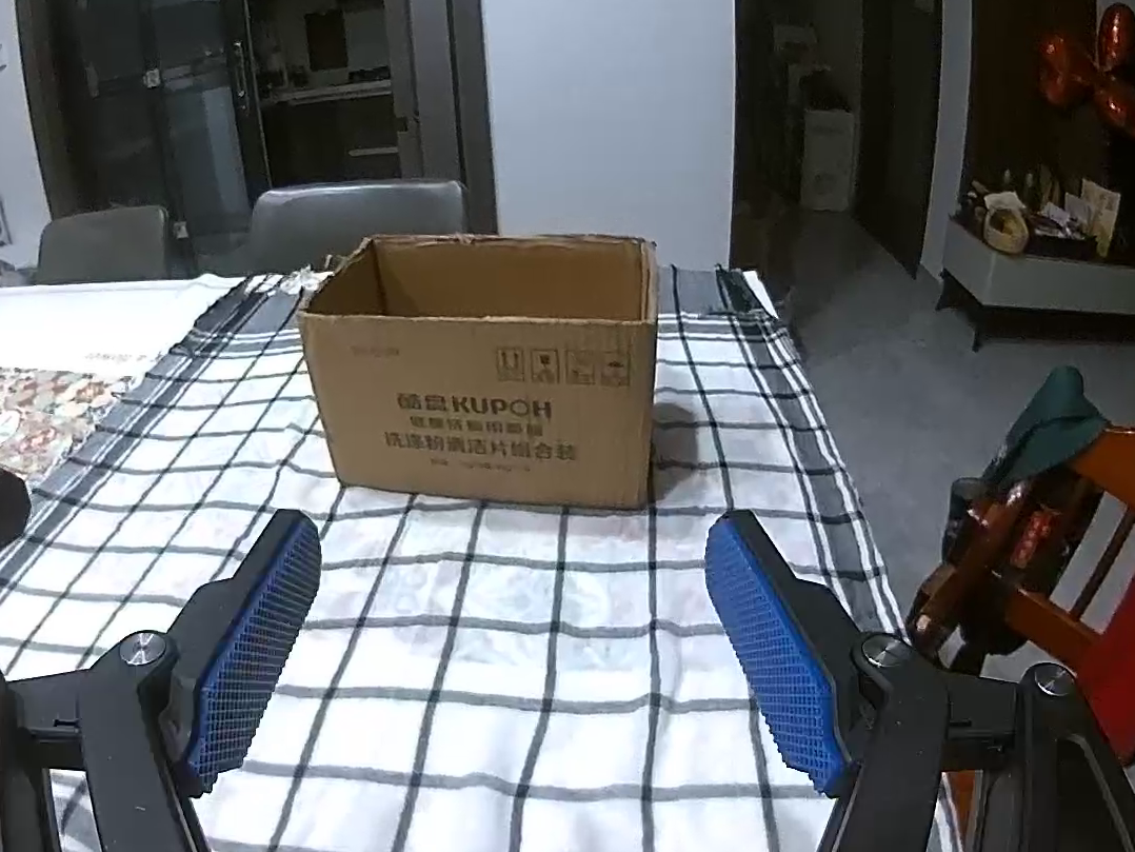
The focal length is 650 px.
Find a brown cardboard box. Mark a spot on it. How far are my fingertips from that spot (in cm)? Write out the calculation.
Where the fingertips would meet: pixel (519, 519), depth ~ 12.9 cm
Brown cardboard box: pixel (471, 368), depth ~ 40.4 cm
Ahead = object depth - fingertip depth = 40.4 - 12.9 = 27.5 cm
Right of the fingertips ~ -2.8 cm
Down from the fingertips ~ -1.9 cm
Straight-line distance = sqrt(ahead**2 + right**2 + down**2) = sqrt(27.5**2 + (-2.8)**2 + (-1.9)**2) = 27.7 cm
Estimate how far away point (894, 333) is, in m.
2.095
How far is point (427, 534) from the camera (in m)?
0.437
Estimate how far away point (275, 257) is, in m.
0.952
